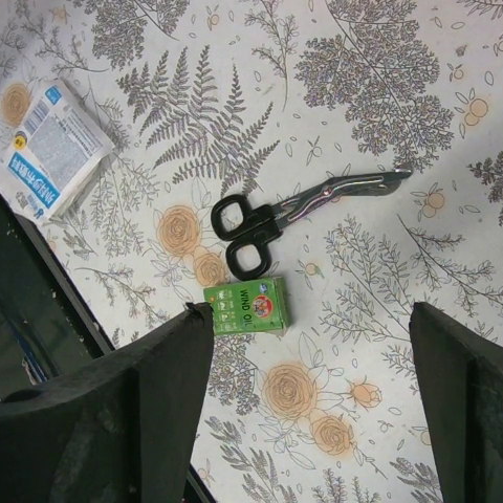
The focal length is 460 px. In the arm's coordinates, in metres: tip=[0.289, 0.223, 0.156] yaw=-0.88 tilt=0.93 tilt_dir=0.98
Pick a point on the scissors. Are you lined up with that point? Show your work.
Scissors: at (267, 219)
Going straight down, the gripper lands at: (399, 284)
Offset right in the picture ≈ -0.090 m
Offset up in the picture ≈ 0.045 m
Picture right, in the arm's axes = (cos(yaw), sin(yaw)) = (cos(-0.88), sin(-0.88)) = (0.637, -0.771)
Picture up, in the arm's axes = (-sin(yaw), cos(yaw)) = (0.771, 0.637)
Move = offset right × picture right + offset up × picture up = -0.090 × (0.637, -0.771) + 0.045 × (0.771, 0.637) = (-0.023, 0.098) m
New position = tip + move = (0.289, 0.223) + (-0.023, 0.098) = (0.266, 0.321) m
Distance to move = √((-0.023)² + 0.098²) = 0.101 m
Lined up (within 0.02 m)? 0.101 ≥ 0.02, so no
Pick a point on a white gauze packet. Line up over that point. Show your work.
White gauze packet: at (58, 151)
Going straight down, the gripper lands at: (399, 284)
Offset right in the picture ≈ -0.274 m
Offset up in the picture ≈ 0.107 m
Picture right, in the arm's axes = (cos(yaw), sin(yaw)) = (cos(-0.88), sin(-0.88)) = (0.637, -0.771)
Picture up, in the arm's axes = (-sin(yaw), cos(yaw)) = (0.771, 0.637)
Move = offset right × picture right + offset up × picture up = -0.274 × (0.637, -0.771) + 0.107 × (0.771, 0.637) = (-0.092, 0.279) m
New position = tip + move = (0.289, 0.223) + (-0.092, 0.279) = (0.197, 0.502) m
Distance to move = √((-0.092)² + 0.279²) = 0.294 m
Lined up before the move (within 0.02 m)? 0.294 ≥ 0.02, so no
